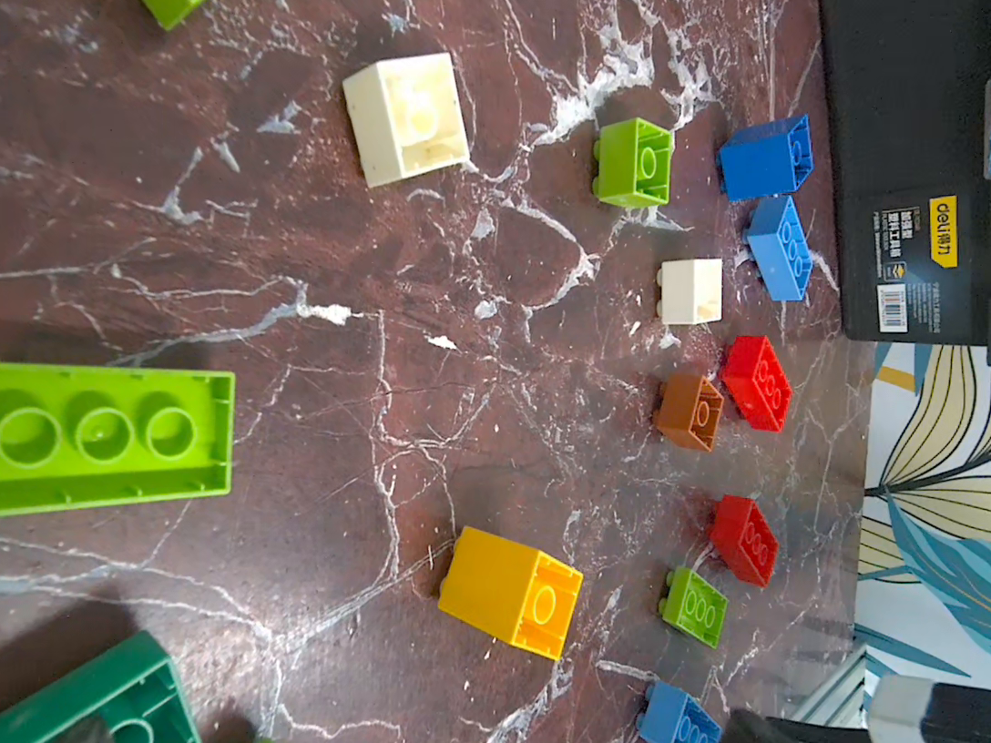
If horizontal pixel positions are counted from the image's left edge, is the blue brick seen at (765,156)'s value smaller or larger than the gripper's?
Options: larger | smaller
larger
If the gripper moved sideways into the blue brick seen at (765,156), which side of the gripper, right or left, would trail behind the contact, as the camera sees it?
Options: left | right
left
